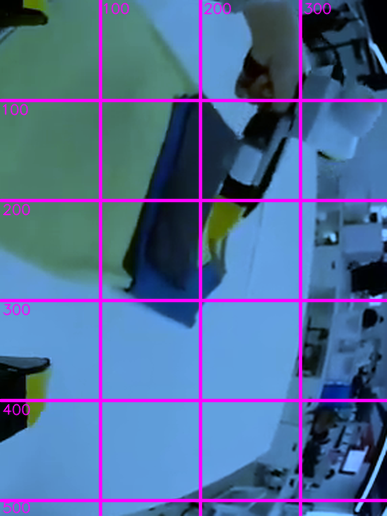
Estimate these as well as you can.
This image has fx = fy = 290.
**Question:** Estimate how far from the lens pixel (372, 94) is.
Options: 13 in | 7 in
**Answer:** 7 in

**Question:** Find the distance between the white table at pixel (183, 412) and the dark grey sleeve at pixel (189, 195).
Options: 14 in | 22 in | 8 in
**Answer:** 14 in

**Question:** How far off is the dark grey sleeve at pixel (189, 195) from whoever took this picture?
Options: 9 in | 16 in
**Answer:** 16 in

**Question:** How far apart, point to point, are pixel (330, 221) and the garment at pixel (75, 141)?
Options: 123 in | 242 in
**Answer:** 123 in

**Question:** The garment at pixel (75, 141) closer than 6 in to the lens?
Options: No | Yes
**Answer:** No

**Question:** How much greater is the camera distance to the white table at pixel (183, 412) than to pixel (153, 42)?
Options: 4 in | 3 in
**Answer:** 4 in

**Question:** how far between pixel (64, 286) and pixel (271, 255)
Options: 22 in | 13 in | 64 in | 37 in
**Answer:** 22 in

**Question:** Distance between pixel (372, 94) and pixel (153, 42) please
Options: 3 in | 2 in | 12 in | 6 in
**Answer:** 12 in

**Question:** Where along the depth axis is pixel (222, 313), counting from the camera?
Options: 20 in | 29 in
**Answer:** 20 in

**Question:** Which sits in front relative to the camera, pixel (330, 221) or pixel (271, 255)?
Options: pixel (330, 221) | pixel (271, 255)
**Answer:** pixel (271, 255)

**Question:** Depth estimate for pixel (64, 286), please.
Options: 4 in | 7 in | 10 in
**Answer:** 10 in

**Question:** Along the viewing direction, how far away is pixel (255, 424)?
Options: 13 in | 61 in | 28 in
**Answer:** 28 in

